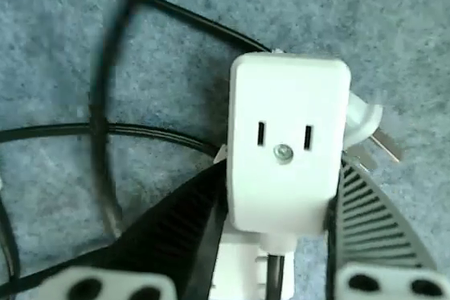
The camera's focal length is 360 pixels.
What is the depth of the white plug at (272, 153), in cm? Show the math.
Physical size ≈ 3.1 cm
Opposite edges: (228, 151), (340, 158)
Apparent size = √((340 − 228)² + (158 − 151)²) = 112 px
Depth = focal length × physical size ÷ apparent size = 360 × 3.1 ÷ 112 = 10.0 cm
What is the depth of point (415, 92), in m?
0.12
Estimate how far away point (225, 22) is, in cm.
10.8
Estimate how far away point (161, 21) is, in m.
0.11
